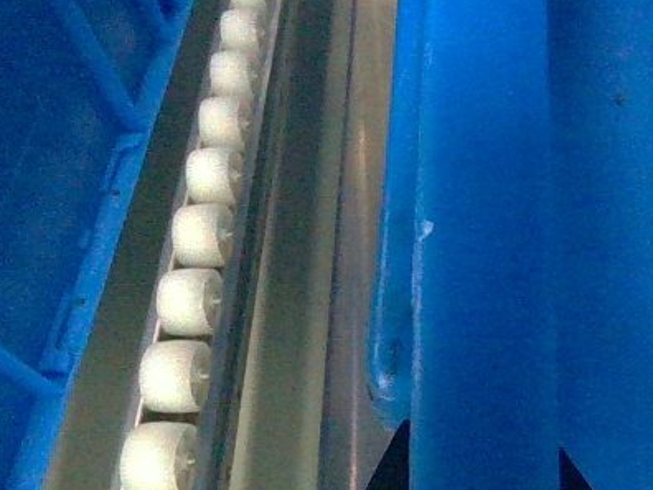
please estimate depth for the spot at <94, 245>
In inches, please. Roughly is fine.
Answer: Roughly 13 in.
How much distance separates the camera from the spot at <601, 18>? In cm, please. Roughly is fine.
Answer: Roughly 28 cm.
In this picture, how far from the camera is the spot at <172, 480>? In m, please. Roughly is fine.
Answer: Roughly 0.27 m.
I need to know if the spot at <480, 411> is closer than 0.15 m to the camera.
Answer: Yes.
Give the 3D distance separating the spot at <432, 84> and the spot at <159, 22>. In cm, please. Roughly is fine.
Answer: Roughly 34 cm.
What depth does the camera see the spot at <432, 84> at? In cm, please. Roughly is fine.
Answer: Roughly 8 cm.
